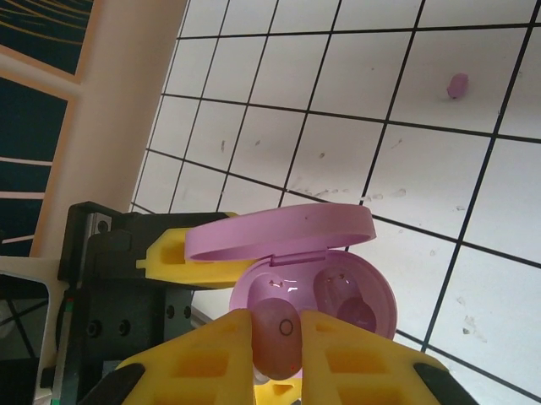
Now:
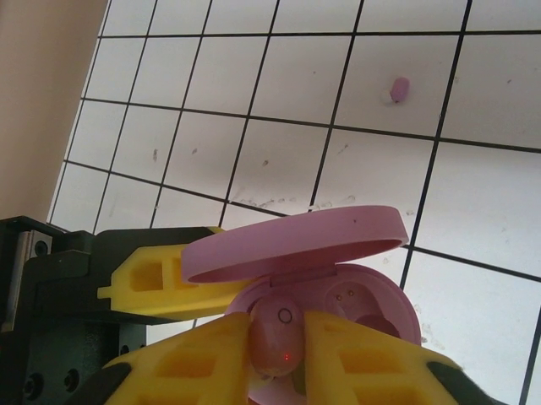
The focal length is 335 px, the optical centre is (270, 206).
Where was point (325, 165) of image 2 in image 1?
[378, 159]
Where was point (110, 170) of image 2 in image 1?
[184, 159]
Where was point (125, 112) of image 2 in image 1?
[198, 106]
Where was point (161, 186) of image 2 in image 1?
[227, 174]
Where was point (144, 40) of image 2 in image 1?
[216, 40]
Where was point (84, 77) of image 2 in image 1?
[165, 75]
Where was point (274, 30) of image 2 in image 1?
[335, 28]
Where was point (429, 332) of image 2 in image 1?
[472, 324]
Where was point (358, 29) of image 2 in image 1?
[419, 25]
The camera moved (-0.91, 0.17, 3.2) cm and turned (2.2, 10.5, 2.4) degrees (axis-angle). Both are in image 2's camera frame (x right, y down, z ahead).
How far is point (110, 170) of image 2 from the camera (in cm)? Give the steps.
In image 1: (184, 159)
Lens distortion: small
With the camera's turn undone = (184, 159) rotated by (-2.2, -10.5, -2.4) degrees = (113, 175)
Parallax in y = 175 - 170 = 5 px, too small to triangulate
Depth by eye ≈ 46.8 cm
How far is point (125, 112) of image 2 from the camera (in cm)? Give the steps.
In image 1: (198, 106)
Lens distortion: small
With the camera's turn undone = (198, 106) rotated by (-2.2, -10.5, -2.4) degrees = (127, 119)
Parallax in y = 119 - 112 = 7 px, too small to triangulate
Depth by eye ≈ 47.0 cm
